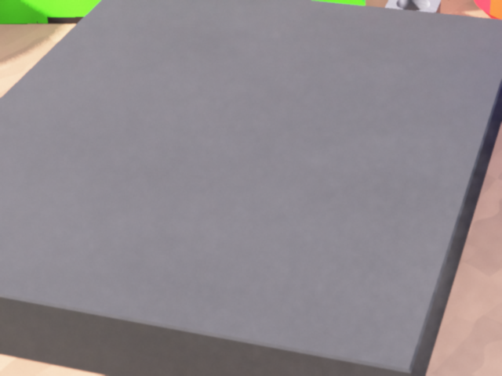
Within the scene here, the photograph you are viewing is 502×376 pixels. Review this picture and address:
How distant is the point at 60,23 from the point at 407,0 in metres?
0.18

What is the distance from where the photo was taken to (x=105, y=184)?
445 millimetres

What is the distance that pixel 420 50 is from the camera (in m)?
0.53

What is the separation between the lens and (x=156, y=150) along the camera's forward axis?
0.47 m

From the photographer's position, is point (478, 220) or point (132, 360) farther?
point (478, 220)

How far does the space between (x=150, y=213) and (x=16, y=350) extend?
6.8 cm

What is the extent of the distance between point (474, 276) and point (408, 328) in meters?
0.07

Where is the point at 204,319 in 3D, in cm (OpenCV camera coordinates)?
(-1.5, 4.1, 37.6)

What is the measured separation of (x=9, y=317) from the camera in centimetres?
39.4

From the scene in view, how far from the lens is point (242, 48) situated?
1.763ft

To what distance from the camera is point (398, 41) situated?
0.54m

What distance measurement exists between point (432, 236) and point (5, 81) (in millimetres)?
255

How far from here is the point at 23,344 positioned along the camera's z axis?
399mm

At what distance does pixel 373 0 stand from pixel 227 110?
0.18m

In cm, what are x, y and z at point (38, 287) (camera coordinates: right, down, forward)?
(-7.0, 3.3, 39.3)

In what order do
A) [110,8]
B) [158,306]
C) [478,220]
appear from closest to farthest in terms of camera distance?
[158,306] < [478,220] < [110,8]

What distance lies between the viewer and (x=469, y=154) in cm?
45.4

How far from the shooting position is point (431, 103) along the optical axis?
0.49 meters

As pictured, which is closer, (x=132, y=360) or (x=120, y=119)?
(x=132, y=360)

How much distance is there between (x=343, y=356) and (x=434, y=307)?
42 millimetres

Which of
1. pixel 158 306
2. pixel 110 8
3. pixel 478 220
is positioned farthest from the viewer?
pixel 110 8

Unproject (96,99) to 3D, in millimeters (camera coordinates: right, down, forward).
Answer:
(-65, -37, 501)
